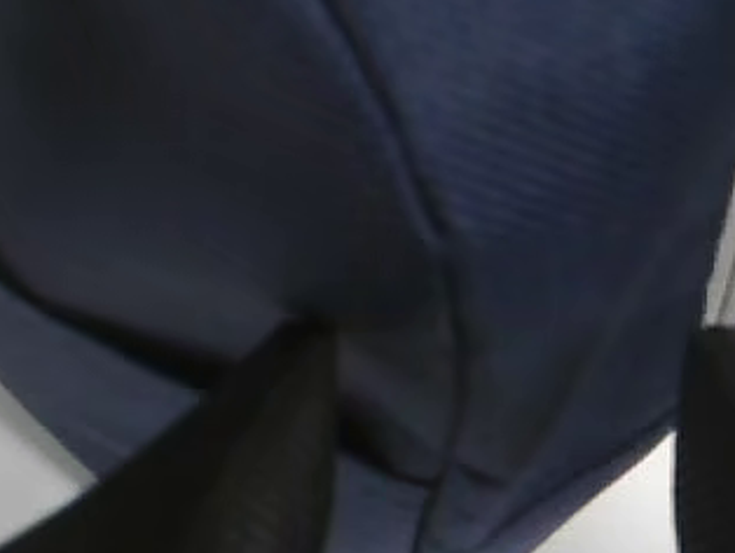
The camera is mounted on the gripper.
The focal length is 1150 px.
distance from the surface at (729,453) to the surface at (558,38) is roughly 0.040 metres
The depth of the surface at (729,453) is 0.102 metres.
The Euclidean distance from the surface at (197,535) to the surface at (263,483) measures 0.014 metres.
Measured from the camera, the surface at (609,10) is 0.093 metres away.
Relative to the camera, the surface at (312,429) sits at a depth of 0.110 metres.
